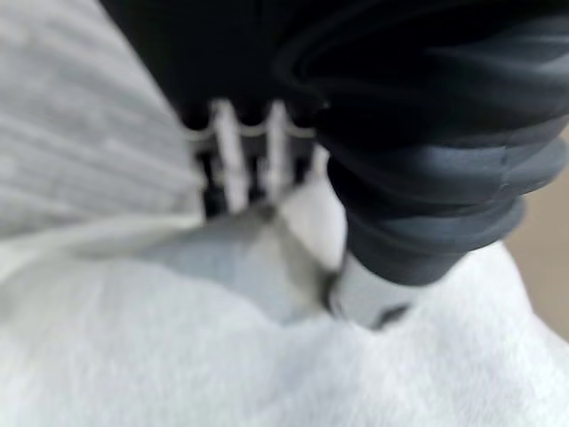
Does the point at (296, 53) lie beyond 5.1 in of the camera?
No.
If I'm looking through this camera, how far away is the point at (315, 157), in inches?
About 6 in.
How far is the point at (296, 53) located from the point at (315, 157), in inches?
About 4 in.
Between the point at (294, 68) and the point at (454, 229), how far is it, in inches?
About 2 in.
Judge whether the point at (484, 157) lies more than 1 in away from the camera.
Yes.
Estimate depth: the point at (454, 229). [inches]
About 3 in.
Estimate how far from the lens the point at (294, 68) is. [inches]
About 3 in.
